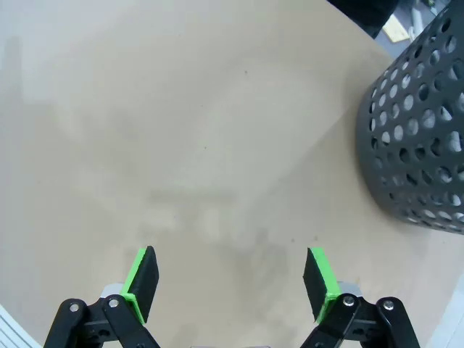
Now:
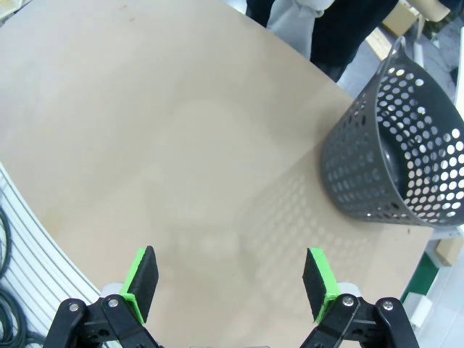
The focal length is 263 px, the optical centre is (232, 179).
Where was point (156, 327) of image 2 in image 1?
out of view
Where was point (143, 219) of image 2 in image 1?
[77, 247]
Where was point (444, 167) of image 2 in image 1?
out of view
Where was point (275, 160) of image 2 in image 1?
[288, 136]
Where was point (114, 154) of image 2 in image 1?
[32, 143]
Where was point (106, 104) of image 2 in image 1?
[27, 69]
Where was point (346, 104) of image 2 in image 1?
[381, 55]
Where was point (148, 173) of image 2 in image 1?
[80, 171]
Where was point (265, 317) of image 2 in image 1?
out of view
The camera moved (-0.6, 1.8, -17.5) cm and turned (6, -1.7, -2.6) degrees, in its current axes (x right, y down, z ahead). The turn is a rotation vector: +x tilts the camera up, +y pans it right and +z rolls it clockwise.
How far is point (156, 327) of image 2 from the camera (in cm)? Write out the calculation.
Same point in image 1: out of view, so can't triangulate
Depth by eye ≈ 35.0 cm
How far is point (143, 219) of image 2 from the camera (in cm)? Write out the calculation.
Same point in image 1: (77, 247)
Lens distortion: too large to triangulate
Depth by eye ≈ 38.2 cm
